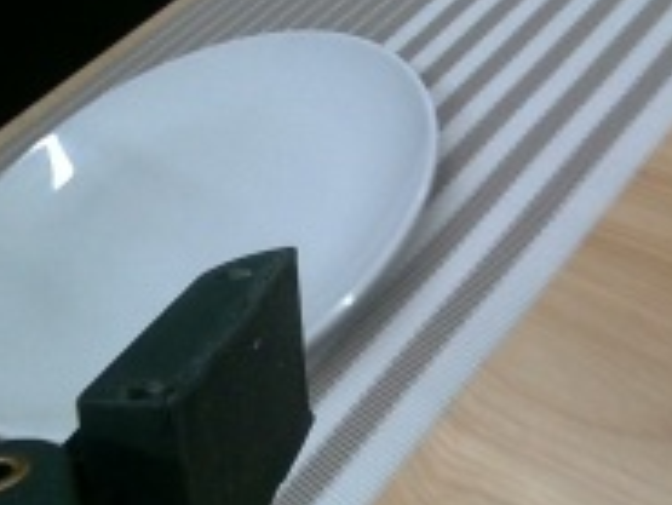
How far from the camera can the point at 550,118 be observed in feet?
0.96

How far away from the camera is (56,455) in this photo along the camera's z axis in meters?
0.07

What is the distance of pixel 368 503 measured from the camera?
220 mm

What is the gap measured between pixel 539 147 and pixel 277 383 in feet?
0.71

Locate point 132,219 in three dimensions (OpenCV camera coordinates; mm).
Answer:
(-81, -14, 350)

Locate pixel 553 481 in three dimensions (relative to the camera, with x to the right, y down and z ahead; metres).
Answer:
(0.057, 0.060, 0.201)

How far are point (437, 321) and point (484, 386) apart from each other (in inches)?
1.21

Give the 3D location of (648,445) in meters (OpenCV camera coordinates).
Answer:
(0.081, 0.051, 0.195)

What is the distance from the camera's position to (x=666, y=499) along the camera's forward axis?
184mm

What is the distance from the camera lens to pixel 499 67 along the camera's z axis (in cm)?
32.4

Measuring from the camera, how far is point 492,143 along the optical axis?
0.970ft

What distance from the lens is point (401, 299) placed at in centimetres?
26.2

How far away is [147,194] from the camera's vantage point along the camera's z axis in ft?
1.18

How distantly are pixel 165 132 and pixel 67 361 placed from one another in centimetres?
11.8

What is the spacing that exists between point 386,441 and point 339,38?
18.9 cm

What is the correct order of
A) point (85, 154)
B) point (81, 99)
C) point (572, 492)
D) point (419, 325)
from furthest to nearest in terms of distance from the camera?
point (81, 99) > point (85, 154) > point (419, 325) > point (572, 492)

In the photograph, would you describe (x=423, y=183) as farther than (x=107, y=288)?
No

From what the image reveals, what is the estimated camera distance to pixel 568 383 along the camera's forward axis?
0.22 meters

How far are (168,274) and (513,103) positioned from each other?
148mm

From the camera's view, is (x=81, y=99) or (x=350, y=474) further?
(x=81, y=99)

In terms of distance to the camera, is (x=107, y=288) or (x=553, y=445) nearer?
(x=553, y=445)

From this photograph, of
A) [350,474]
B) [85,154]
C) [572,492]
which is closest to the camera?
[572,492]

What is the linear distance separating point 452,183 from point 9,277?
0.592 ft
